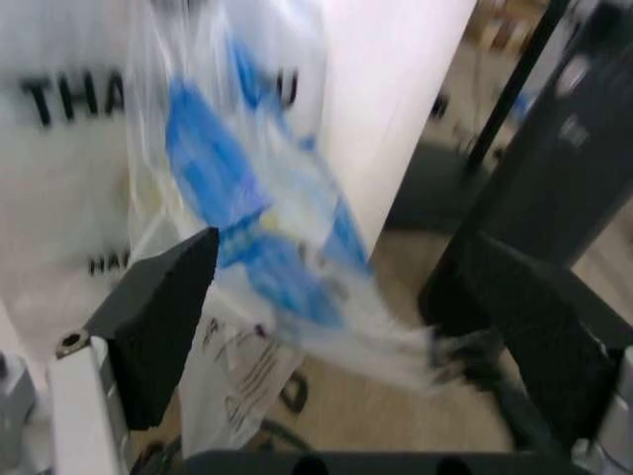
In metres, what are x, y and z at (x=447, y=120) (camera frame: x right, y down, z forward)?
(0.723, -0.489, 1.755)

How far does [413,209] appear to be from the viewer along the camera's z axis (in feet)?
3.49

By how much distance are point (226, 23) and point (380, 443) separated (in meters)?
0.62

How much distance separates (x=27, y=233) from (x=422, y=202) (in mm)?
1037

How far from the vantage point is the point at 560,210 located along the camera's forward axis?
59.1 cm

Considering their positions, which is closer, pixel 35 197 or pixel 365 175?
pixel 35 197

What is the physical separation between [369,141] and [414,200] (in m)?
0.58

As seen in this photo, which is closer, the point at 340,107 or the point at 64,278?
the point at 64,278

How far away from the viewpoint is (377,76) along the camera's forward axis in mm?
497

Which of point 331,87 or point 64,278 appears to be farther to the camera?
point 331,87

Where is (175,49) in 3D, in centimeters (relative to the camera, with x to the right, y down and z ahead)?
(-12.3, -12.5, 28.0)

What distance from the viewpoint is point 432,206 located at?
110.5 cm

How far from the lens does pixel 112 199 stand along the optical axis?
31.7 centimetres

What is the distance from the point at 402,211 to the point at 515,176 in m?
0.42

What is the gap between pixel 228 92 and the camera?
306 millimetres

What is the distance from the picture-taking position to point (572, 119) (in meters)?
0.57

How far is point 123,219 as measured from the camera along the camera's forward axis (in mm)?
333
